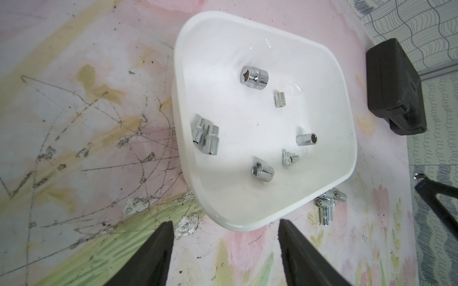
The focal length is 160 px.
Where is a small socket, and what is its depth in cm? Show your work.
Position in the image: (307, 139)
Opposite edges: (296, 140), (317, 138)
Size in pixels = √((317 - 296)² + (140 - 138)²) = 21 px
Real size ≈ 3.2 cm
Distance = focal length · real size / size in pixels = 160 · 3.2 / 21 = 24.4 cm
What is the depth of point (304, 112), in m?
0.272
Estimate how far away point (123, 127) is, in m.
0.145
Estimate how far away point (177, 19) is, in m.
0.184
